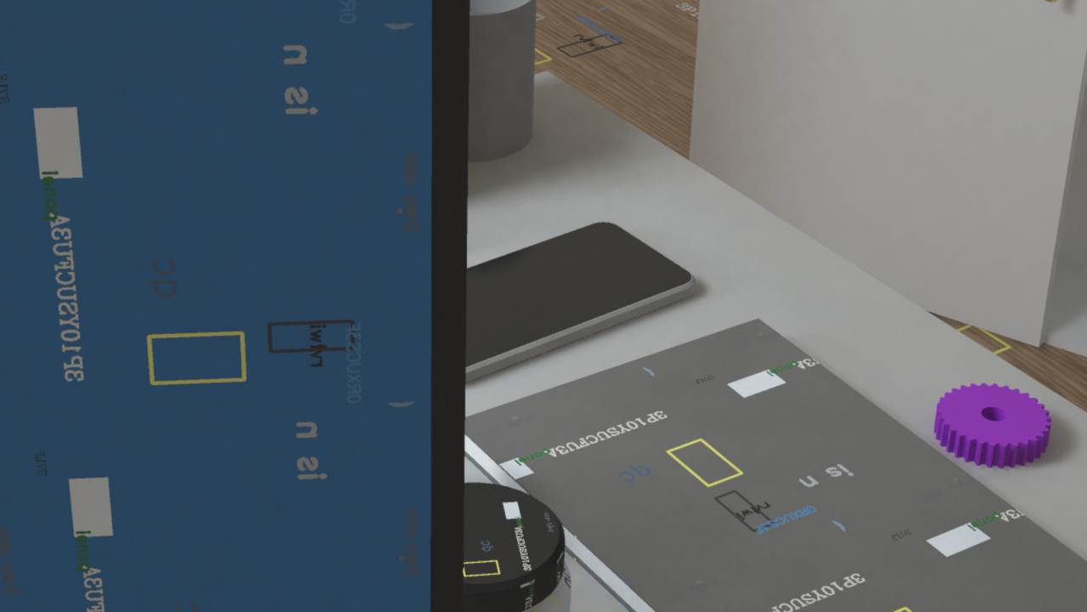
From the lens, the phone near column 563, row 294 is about 111.7 centimeters away.
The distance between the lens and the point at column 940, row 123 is 220.3 centimeters.
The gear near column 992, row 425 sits 102.6 centimeters from the camera.
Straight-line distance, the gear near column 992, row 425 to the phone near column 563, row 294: 21.4 centimeters.
